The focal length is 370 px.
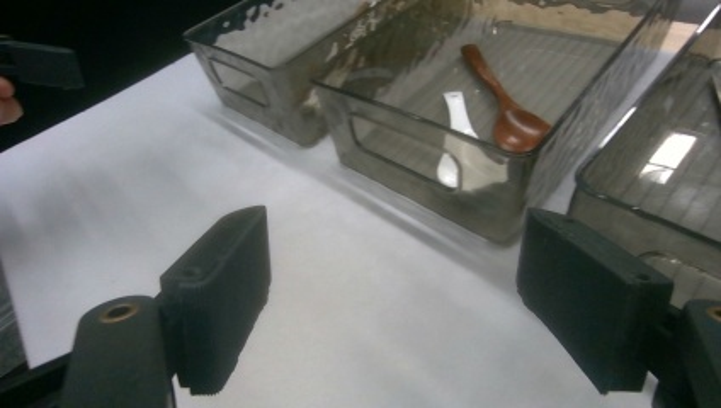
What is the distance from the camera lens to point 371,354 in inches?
7.70

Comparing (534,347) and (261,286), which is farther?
(534,347)

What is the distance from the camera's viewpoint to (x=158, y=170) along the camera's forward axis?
34.0 cm

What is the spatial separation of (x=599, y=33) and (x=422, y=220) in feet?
0.868

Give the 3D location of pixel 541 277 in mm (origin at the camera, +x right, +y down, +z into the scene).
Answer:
(44, 18, 89)

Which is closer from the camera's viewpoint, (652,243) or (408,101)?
(652,243)

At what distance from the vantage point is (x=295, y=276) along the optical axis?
9.35 inches

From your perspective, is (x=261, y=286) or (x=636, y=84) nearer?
(x=261, y=286)

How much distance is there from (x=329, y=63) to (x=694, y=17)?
12.00 inches

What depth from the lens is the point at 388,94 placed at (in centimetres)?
31.4

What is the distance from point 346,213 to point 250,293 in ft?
0.605

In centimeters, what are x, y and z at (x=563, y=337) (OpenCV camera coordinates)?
(4.5, 3.0, 8.2)

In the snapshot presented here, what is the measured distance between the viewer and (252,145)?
34.0 cm

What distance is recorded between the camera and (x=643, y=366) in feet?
0.221

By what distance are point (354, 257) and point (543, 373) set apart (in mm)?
120

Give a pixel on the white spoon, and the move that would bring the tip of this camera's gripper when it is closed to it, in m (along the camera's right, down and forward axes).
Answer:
(456, 107), offset (0.067, -0.082, 0.178)

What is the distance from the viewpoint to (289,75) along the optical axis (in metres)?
0.269

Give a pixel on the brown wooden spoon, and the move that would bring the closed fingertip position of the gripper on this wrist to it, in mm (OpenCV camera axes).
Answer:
(505,101), offset (104, -86, 173)

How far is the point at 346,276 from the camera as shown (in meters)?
0.230
